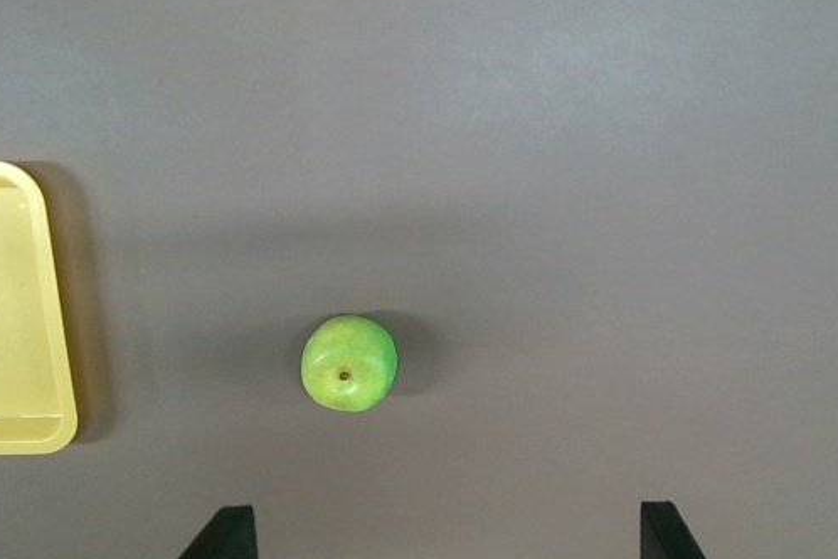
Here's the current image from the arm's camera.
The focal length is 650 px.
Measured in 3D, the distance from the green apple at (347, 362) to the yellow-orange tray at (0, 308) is 0.334 meters.
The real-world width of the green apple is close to 0.079 meters.
